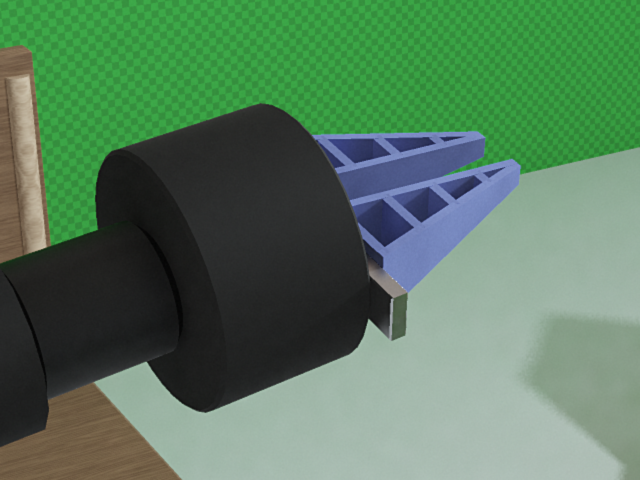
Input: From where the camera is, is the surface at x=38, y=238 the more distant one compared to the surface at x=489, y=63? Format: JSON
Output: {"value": false}
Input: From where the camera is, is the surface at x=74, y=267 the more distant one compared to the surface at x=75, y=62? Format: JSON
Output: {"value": false}
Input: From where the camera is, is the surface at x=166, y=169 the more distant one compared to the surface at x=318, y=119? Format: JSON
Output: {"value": false}
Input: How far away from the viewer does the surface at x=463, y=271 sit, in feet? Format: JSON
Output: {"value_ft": 11.0}
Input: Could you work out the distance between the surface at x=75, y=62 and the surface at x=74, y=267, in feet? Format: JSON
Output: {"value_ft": 9.2}
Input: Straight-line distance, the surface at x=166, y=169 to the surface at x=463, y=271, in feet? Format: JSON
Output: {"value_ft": 9.5}
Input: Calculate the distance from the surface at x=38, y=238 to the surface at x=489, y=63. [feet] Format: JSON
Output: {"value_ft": 6.4}
